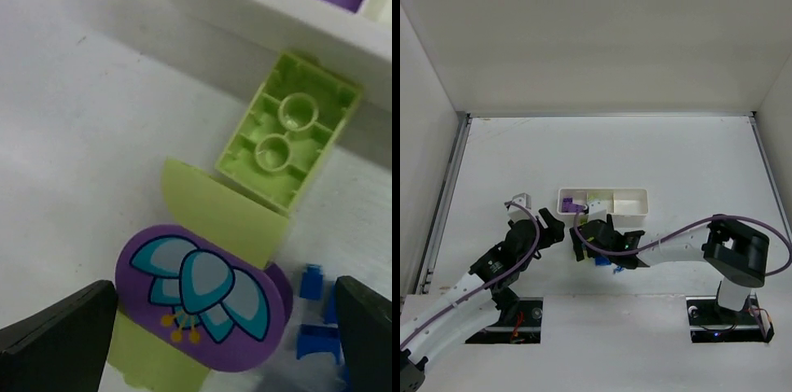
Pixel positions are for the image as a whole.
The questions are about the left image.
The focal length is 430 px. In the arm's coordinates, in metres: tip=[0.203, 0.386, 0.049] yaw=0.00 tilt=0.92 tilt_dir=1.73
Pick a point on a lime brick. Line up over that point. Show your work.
Lime brick: pixel (285, 132)
Where the gripper would land: (223, 287)
Error right in the image ≈ 0.022 m
Error up in the image ≈ 0.054 m
Image right, in the arm's axes = (cos(yaw), sin(yaw)) = (cos(0.00), sin(0.00)) = (1.000, 0.000)
Image up, in the arm's axes = (-sin(yaw), cos(yaw)) = (0.000, 1.000)
Move = error right × image right + error up × image up = 0.022 × (1.000, 0.000) + 0.054 × (0.000, 1.000) = (0.022, 0.054) m
Target = tip + move = (0.203, 0.386) + (0.022, 0.054) = (0.225, 0.440) m
Length of the move = √(0.022² + 0.054²) = 0.058 m
Lined up to begin with (within 0.02 m)? 0.058 ≥ 0.02, so no
